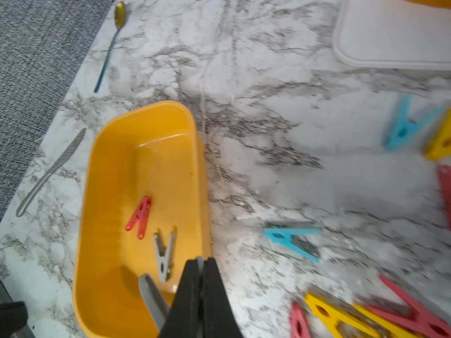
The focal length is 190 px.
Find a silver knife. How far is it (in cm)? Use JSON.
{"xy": [74, 144], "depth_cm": 39.4}
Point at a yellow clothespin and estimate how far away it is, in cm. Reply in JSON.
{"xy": [329, 315], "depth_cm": 17.1}
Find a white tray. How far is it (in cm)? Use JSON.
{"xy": [388, 33], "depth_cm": 22.2}
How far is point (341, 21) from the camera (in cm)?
24.5
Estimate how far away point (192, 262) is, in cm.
9.0
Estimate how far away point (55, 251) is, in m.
0.336
